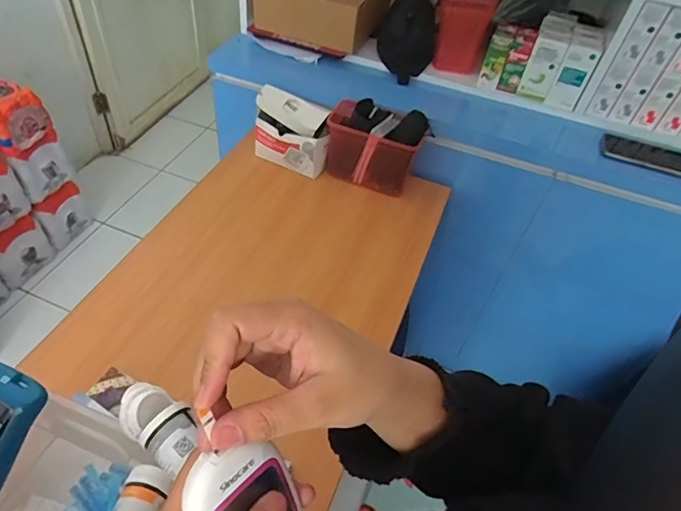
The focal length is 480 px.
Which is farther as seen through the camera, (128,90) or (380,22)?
(128,90)

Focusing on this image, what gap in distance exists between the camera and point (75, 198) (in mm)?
1745

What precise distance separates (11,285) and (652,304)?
1.93 metres

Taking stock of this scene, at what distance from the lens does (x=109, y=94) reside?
207.4 centimetres

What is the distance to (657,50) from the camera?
98.2 cm

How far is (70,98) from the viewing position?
6.416 ft

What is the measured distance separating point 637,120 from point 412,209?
0.52 metres

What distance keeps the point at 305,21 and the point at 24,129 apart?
1.00 metres

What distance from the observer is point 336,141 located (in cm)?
98.2

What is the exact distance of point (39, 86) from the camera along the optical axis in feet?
6.07

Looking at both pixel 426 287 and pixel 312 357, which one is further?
pixel 426 287

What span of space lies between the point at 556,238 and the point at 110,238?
5.228ft

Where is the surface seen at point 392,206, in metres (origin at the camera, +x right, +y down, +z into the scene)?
(0.111, -0.107, 1.042)

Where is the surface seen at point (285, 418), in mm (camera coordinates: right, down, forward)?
(-26, 76, 220)

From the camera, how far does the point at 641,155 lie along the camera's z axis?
1043 millimetres

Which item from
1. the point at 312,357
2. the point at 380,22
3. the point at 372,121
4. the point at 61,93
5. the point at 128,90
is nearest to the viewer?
the point at 312,357

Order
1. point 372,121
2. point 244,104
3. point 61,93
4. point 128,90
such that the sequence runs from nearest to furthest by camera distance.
point 372,121
point 244,104
point 61,93
point 128,90

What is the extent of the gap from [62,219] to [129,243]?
26.1 cm

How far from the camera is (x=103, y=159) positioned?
213.8 cm

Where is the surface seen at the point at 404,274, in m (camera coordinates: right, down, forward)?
(0.154, 0.047, 1.166)

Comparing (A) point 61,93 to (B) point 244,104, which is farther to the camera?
(A) point 61,93

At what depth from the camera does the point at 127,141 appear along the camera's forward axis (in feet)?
7.26

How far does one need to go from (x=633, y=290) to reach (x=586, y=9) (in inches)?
26.53
